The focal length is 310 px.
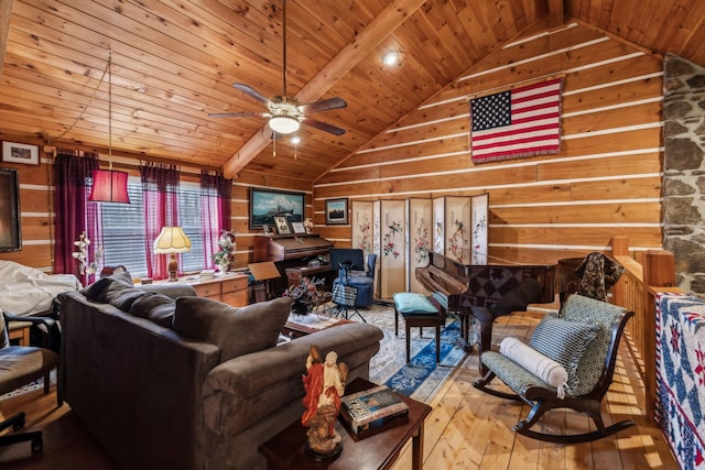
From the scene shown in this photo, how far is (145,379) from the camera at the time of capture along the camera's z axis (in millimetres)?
1523

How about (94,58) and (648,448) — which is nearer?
(648,448)

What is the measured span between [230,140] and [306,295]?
2908 millimetres

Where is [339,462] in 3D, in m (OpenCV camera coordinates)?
(-0.05, 0.82, 1.12)

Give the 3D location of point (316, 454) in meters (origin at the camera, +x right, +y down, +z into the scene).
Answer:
(-0.13, 0.80, 1.14)

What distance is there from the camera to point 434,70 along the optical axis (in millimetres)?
4863

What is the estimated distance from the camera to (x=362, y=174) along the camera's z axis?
20.6 feet

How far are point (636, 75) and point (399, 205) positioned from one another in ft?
11.6

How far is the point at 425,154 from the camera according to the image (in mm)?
5551

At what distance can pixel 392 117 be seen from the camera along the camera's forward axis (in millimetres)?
5672

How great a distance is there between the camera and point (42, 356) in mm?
2150

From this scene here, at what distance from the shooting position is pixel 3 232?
3150mm

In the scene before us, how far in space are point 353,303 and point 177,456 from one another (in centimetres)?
337

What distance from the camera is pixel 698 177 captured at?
3520mm

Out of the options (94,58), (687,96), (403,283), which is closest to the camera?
(94,58)

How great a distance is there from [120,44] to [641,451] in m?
5.05

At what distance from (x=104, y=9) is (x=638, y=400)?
5.37m

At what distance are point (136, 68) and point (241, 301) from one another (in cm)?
322

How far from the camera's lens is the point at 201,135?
4.33 metres

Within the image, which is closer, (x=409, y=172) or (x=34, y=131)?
(x=34, y=131)

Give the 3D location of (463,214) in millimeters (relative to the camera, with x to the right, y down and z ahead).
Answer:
(1775, -336, 4988)

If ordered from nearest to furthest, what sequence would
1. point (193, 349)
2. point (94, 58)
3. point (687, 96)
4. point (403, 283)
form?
point (193, 349), point (94, 58), point (687, 96), point (403, 283)
